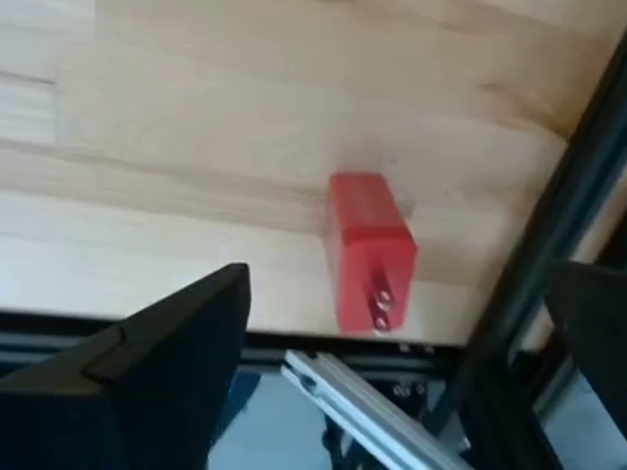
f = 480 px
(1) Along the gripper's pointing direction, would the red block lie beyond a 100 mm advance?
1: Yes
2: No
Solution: 2
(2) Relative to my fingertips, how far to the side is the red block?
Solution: 7 mm left
